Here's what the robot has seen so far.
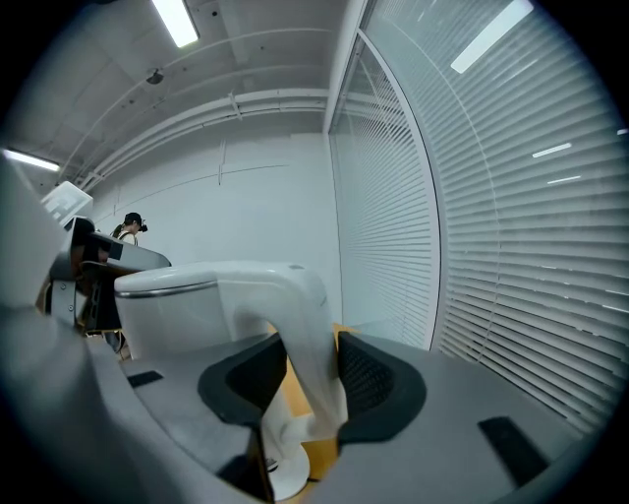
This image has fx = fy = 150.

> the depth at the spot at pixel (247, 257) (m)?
1.41 m
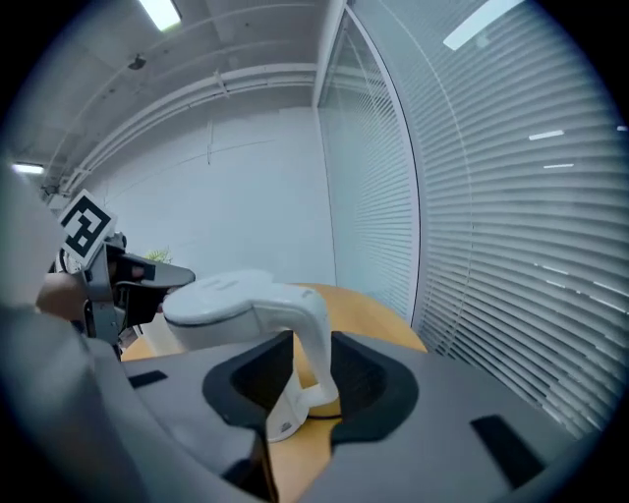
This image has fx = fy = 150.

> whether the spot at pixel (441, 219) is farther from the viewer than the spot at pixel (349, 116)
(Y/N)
N
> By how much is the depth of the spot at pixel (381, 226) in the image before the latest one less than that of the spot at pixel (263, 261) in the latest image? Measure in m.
0.80 m
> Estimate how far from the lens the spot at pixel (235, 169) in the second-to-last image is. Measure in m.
1.41 m
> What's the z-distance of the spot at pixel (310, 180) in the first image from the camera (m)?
1.43 m
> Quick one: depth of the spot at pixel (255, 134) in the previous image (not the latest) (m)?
1.43 m
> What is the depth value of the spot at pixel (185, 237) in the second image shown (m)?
1.36 m
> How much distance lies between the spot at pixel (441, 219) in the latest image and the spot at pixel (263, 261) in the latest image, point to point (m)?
1.42 m
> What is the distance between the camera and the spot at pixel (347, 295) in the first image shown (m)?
1.18 m
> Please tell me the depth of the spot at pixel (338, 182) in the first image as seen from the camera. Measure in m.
1.22 m
